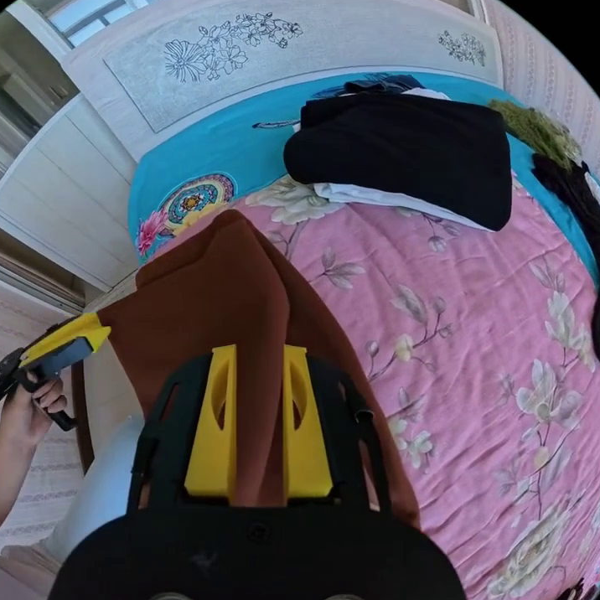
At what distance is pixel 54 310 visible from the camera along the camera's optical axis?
846 mm

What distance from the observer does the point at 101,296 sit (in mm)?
1080

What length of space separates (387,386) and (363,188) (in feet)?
0.820

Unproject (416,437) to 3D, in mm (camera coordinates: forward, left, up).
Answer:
(199, -126, -132)

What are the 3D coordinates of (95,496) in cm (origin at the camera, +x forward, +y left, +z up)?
(17.4, 30.1, -28.2)

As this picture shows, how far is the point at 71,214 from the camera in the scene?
650mm

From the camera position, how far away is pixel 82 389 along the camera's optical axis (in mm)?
870

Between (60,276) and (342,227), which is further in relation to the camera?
(60,276)

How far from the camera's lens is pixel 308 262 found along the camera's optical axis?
0.994ft

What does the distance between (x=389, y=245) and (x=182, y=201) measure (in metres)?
0.399

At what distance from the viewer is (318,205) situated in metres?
0.350

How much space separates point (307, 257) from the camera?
1.005ft

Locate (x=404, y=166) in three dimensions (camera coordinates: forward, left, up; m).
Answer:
(0.261, -0.132, 0.168)

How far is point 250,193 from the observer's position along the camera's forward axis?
1.302 feet

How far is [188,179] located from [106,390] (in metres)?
1.091

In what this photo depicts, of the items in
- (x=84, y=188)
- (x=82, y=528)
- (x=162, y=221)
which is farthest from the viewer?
(x=84, y=188)

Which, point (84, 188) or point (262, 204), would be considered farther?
point (84, 188)

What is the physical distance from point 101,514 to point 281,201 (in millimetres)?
562

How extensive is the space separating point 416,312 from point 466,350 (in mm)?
74

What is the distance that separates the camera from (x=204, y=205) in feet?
1.338

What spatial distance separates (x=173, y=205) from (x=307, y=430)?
1.692 feet

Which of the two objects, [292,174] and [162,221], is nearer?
[292,174]

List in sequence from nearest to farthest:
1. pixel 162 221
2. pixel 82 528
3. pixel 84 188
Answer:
pixel 82 528, pixel 162 221, pixel 84 188
